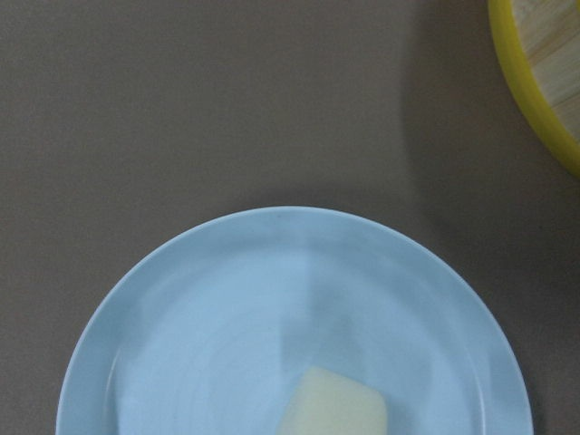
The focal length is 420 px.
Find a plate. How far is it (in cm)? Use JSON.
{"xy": [202, 342], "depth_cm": 18.1}
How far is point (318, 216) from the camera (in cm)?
16.7
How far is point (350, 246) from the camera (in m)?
0.176
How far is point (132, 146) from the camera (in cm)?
19.2
